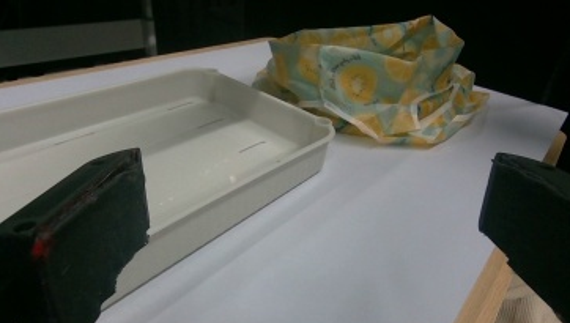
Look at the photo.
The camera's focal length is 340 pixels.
please estimate depth for the point at 183,128
Answer in a sentence. Answer: The depth is 351 mm.
Which is farther out, the point at 134,322 or the point at 306,254? Answer in a sentence. Answer: The point at 306,254, it's more distant.
What's the range from the camera to the point at 290,312? Tell me briefly. Answer: About 194 mm.
